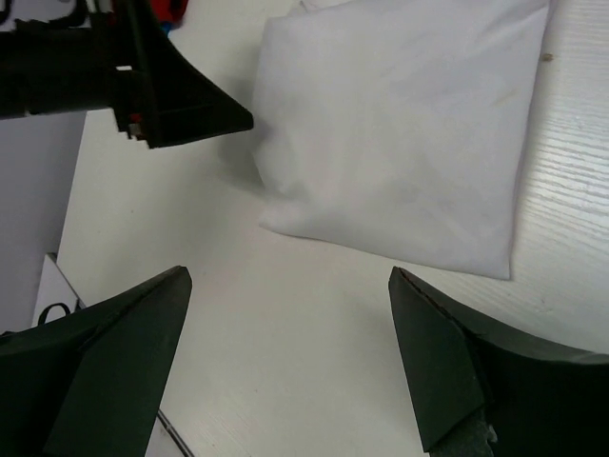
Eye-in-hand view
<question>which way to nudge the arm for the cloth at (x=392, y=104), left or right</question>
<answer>right</answer>
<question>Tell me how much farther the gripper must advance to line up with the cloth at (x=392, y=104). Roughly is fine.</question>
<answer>18 centimetres</answer>
